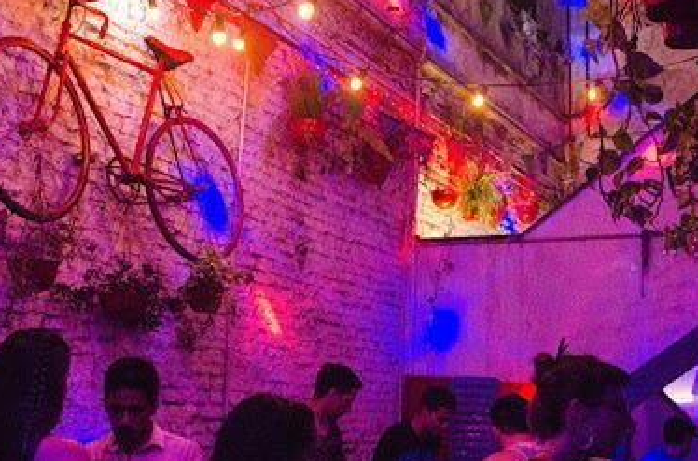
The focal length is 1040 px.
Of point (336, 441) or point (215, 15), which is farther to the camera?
point (215, 15)

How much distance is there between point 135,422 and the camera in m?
4.29

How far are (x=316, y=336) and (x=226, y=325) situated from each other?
1191mm

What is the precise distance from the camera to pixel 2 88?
5.96 meters

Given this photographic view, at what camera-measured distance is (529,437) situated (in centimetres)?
563

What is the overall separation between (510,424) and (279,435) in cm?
365

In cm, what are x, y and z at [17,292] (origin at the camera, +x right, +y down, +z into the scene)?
(-184, 35, 588)

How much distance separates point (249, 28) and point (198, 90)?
0.72 m

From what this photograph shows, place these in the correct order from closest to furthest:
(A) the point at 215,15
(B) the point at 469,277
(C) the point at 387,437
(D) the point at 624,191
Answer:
1. (D) the point at 624,191
2. (C) the point at 387,437
3. (A) the point at 215,15
4. (B) the point at 469,277

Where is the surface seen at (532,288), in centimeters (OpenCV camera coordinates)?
(160, 50, 901)

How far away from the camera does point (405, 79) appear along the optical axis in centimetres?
1015

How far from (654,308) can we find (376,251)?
252 cm

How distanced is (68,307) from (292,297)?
237 cm

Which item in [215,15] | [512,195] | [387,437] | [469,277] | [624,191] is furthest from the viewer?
[512,195]

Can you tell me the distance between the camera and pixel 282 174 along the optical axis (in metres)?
8.31

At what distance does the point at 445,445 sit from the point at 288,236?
84.0 inches

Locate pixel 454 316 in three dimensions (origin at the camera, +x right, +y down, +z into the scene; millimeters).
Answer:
(960, 781, 9427)

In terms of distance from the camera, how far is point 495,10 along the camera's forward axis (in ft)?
40.3

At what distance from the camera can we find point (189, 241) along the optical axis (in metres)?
7.24

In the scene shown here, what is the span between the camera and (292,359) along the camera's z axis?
8.18 m

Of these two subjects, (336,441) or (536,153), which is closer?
(336,441)

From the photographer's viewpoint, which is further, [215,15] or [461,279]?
[461,279]

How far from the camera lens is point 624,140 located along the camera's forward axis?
4.63 meters
